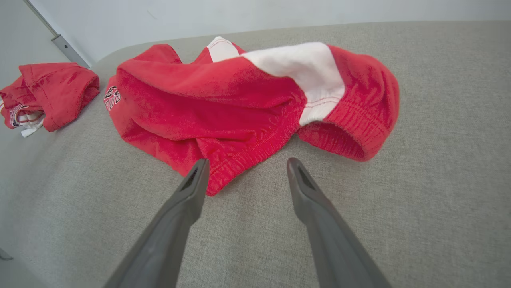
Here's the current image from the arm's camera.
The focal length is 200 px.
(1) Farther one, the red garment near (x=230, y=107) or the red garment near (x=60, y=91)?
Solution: The red garment near (x=60, y=91).
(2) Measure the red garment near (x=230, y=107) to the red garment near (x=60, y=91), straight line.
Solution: 12.6 inches.
